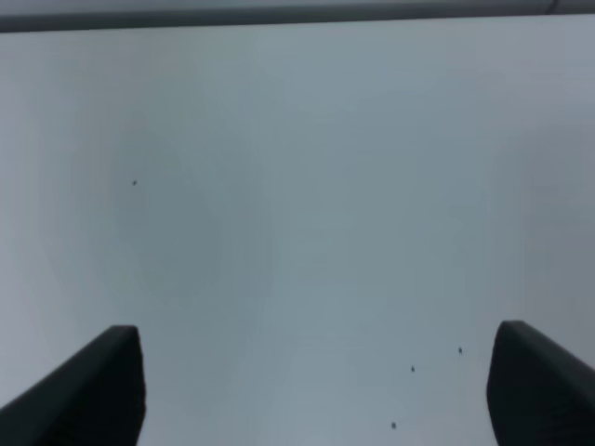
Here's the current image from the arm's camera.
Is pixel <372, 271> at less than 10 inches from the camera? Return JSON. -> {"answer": false}
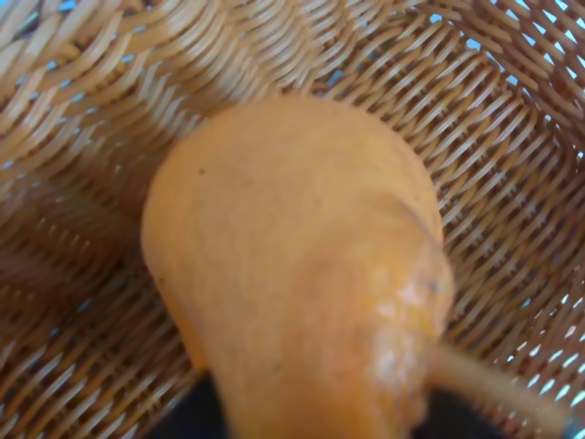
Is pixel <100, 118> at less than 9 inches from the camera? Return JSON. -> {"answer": true}
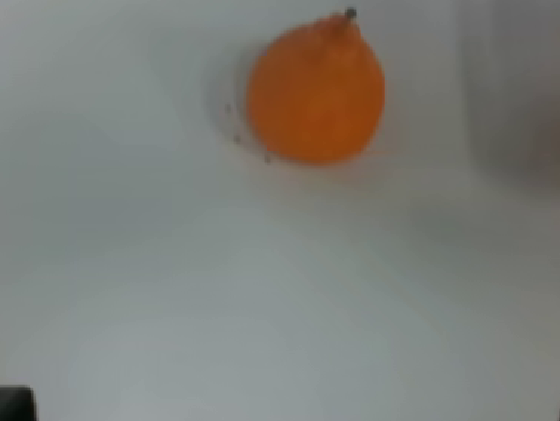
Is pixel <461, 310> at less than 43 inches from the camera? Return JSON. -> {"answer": true}
